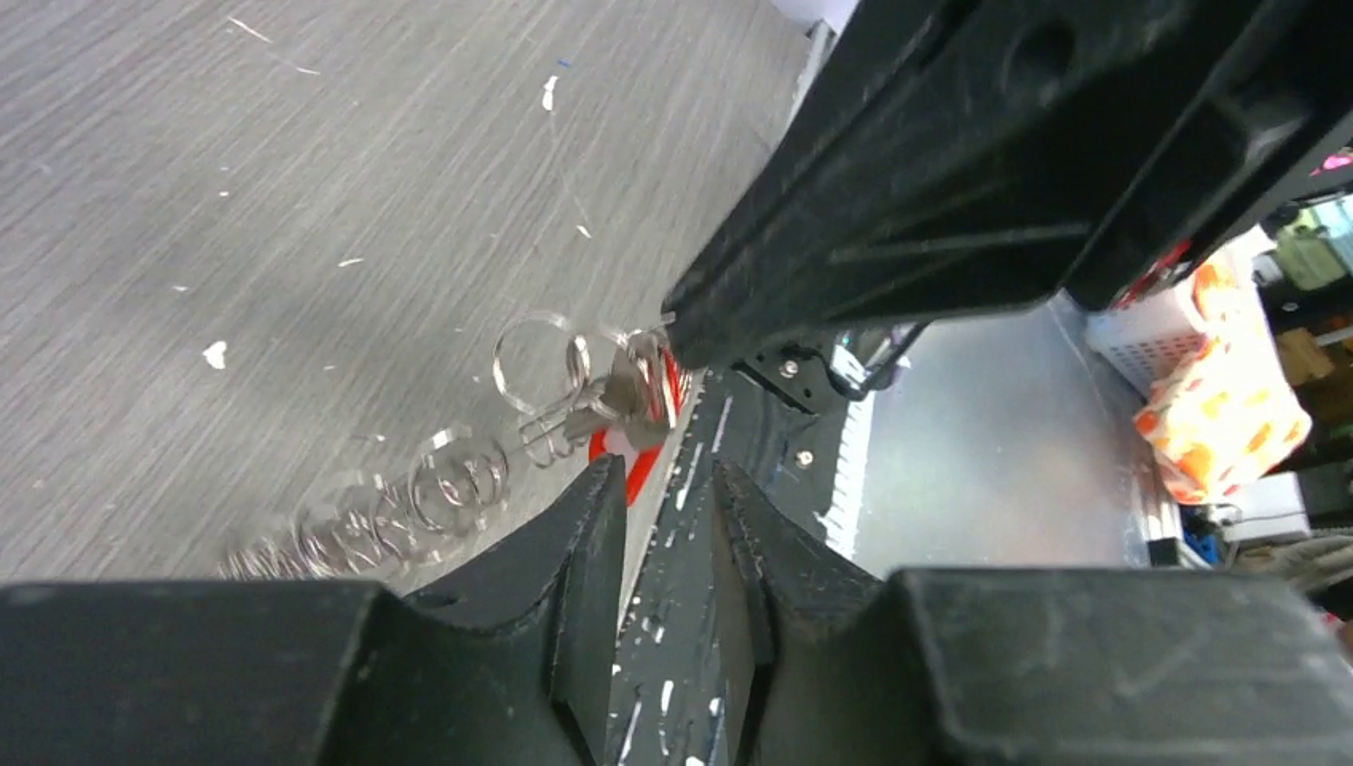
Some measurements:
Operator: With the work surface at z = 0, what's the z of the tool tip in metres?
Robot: 0.155
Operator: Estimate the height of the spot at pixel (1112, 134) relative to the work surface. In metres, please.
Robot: 0.247
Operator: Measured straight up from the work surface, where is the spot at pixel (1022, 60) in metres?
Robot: 0.247
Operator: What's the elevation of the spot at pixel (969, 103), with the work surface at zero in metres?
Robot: 0.240
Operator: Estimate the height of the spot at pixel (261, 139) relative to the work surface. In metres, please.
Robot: 0.000
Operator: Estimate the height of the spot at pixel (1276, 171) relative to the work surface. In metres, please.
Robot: 0.260
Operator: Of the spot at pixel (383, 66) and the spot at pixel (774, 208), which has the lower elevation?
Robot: spot at pixel (383, 66)
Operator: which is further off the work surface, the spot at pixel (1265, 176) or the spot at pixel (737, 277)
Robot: spot at pixel (1265, 176)
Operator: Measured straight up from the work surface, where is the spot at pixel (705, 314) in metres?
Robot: 0.186
